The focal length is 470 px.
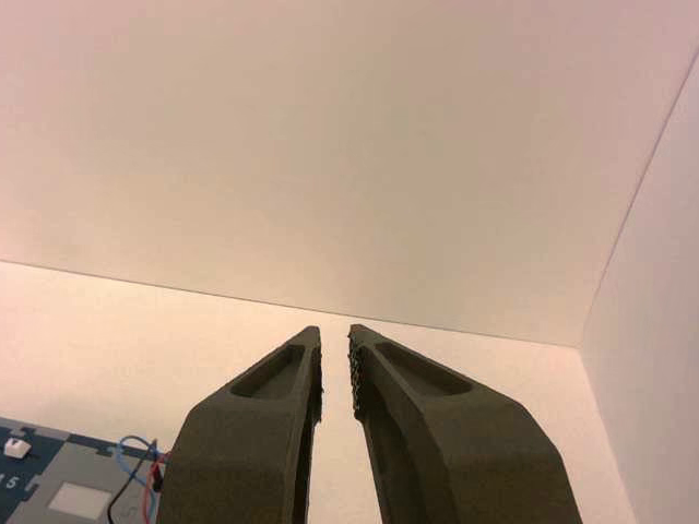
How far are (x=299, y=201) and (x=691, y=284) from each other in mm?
453

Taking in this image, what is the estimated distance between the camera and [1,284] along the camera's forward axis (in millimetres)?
748

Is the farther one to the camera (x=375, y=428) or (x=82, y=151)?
(x=82, y=151)

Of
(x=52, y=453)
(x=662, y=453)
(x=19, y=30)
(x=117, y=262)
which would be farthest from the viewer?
(x=117, y=262)

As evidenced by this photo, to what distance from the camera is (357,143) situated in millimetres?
604

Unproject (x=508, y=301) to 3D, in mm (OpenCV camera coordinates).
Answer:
(227, 58, 694)

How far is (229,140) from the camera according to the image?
62.4 cm

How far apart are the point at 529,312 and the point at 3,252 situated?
90.1cm

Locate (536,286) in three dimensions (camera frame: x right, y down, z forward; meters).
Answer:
(0.260, 0.035, 0.676)

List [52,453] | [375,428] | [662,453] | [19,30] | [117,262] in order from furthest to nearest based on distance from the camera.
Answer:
1. [117,262]
2. [19,30]
3. [662,453]
4. [52,453]
5. [375,428]

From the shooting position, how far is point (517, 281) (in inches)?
26.57

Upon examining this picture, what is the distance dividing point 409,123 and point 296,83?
0.15 meters

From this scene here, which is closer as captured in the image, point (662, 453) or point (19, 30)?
point (662, 453)

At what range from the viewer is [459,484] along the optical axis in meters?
0.07

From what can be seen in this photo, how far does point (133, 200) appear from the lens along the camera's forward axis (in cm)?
69.3

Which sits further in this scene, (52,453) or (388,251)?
(388,251)

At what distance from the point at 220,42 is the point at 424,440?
23.44 inches

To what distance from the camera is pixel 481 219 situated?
2.086 feet

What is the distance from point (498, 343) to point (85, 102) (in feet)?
2.28

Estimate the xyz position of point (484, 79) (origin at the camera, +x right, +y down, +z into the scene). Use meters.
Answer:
(0.153, -0.210, 0.548)

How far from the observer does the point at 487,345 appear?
2.332ft

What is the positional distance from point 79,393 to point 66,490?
211 mm

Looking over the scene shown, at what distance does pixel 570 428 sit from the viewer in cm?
59.8
